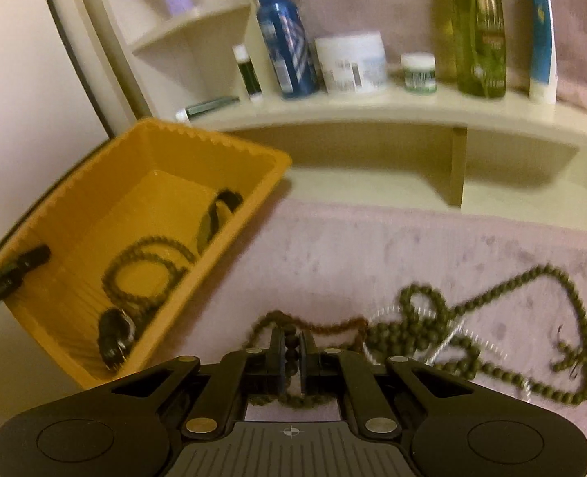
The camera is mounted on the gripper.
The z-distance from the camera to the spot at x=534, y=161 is 260 mm.
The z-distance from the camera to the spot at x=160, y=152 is 349 mm.
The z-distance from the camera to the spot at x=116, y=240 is 299 mm.
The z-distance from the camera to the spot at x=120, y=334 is 202 mm.
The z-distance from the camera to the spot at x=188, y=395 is 70 mm.
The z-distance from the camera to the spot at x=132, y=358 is 164 mm.
